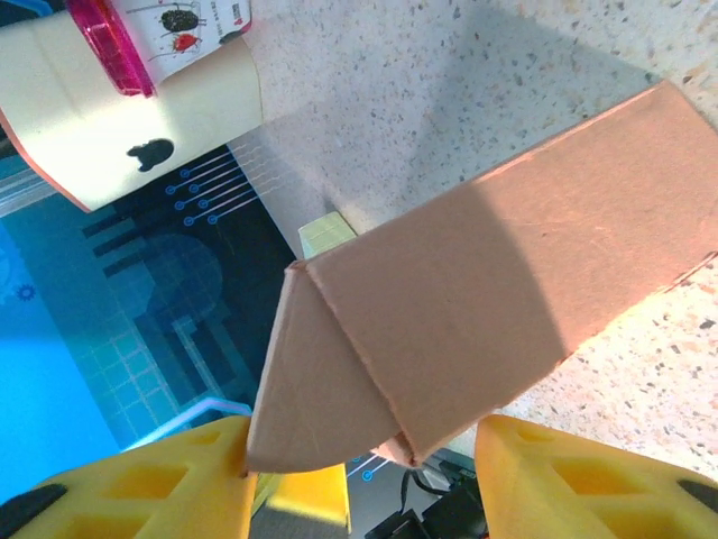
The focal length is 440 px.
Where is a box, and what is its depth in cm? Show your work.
Location: (415, 328)
Edge pixels: (433, 200), (526, 389)
Size in pixels = √((526 - 433)² + (389 - 200)²) = 211 px
Real size ≈ 4.2 cm
Distance from the camera = focal length × real size / size in pixels = 440 × 4.2 / 211 = 8.8 cm
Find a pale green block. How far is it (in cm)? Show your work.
Location: (330, 230)
Edge pixels: (302, 244), (345, 223)
Size in pixels = √((345 - 302)² + (244 - 223)²) = 48 px
Real size ≈ 4.3 cm
Distance from the camera = focal length × real size / size in pixels = 440 × 4.3 / 48 = 39.4 cm
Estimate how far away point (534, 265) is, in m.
0.091
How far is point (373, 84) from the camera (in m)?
0.232
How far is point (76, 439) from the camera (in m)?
0.703
